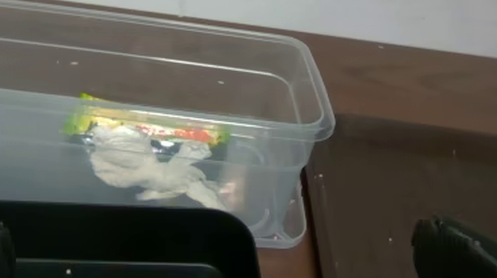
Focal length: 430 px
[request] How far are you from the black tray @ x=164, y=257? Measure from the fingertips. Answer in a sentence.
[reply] The distance separating the black tray @ x=164, y=257 from the fingertips is 192 mm.
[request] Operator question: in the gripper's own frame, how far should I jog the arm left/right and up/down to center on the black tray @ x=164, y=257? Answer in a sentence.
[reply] To center the black tray @ x=164, y=257 on the tool axis, the gripper moves 29 mm left and 143 mm down.
